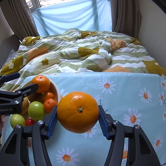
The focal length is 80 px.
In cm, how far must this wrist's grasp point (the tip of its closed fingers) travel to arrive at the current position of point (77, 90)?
11.6

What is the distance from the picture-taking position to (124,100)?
8.06 inches

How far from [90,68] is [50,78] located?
24.3 cm

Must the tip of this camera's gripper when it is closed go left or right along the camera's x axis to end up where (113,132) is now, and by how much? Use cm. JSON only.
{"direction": "right", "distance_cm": 3.8}

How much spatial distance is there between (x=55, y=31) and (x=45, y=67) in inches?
38.91

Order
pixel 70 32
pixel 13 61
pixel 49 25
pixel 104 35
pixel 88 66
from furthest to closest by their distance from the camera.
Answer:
pixel 49 25, pixel 70 32, pixel 104 35, pixel 13 61, pixel 88 66

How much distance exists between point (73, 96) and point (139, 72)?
0.508 m

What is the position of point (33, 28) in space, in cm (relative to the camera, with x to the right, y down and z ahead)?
(-80.2, -94.4, 89.5)

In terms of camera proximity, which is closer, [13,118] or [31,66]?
[13,118]

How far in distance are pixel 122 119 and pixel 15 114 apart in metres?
0.298

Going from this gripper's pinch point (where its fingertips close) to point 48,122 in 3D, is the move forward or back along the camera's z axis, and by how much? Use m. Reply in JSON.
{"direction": "back", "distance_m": 0.059}

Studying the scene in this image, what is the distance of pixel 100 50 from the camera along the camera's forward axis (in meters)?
0.568

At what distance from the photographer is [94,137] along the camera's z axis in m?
0.159

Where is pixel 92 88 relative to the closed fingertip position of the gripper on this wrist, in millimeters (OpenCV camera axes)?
(37, -25, 111)

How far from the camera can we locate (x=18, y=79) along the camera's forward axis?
0.540 meters

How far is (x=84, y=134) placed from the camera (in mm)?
165

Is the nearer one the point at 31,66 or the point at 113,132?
the point at 113,132

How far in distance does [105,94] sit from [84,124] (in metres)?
0.158

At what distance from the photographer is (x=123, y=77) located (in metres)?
0.251

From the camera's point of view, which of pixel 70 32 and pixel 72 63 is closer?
pixel 72 63

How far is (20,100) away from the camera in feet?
0.289

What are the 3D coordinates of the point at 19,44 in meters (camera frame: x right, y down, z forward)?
(-1.180, -0.772, 0.983)

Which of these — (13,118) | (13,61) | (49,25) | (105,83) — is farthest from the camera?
(49,25)

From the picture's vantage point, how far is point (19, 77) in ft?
1.792

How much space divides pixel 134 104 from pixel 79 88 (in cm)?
18.0

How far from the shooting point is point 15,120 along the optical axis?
13.1cm

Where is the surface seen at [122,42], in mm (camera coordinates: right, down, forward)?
(418, -428, 665)
